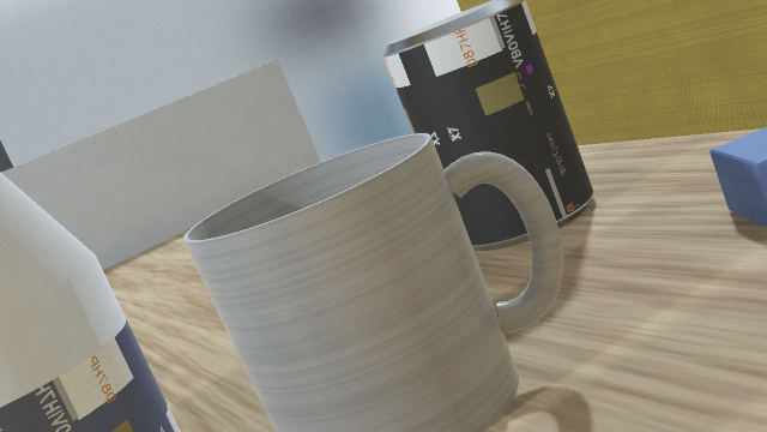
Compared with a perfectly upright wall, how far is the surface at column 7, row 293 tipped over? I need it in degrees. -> 23
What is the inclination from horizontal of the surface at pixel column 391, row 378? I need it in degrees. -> 89
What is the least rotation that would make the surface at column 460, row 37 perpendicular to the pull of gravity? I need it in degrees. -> 90
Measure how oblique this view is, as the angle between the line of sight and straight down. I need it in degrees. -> 79
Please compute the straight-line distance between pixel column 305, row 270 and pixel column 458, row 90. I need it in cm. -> 19.3
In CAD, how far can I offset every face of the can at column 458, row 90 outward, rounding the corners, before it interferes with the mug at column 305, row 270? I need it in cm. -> 11.0
